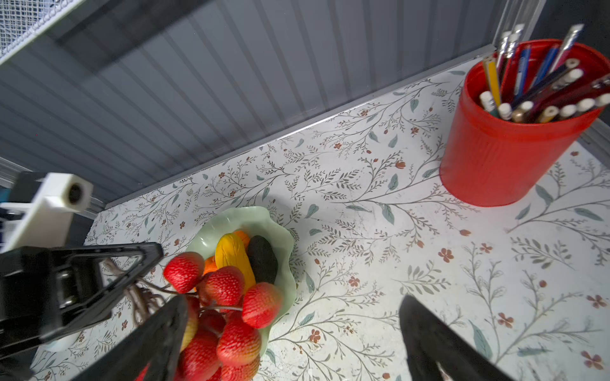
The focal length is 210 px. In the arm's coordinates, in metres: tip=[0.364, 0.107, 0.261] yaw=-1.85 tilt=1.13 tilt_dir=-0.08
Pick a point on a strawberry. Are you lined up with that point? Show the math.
Strawberry: pixel (183, 271)
Where the gripper would land, going straight down: (365, 333)
Error right in the picture ~ -0.135 m
Error up in the picture ~ 0.043 m
Picture right, in the arm's axes = (cos(yaw), sin(yaw)) = (cos(-1.85), sin(-1.85)) = (-0.276, -0.961)
Picture up, in the arm's axes = (-sin(yaw), cos(yaw)) = (0.961, -0.276)
Move = error right * picture right + error up * picture up = -0.135 * (-0.276, -0.961) + 0.043 * (0.961, -0.276) = (0.079, 0.118) m
Goal = tip + move = (0.364, 0.107) + (0.079, 0.118) = (0.443, 0.225) m
Distance to move = sqrt(0.079**2 + 0.118**2) = 0.142 m
Lined up (within 0.02 m)? 0.142 >= 0.02, so no
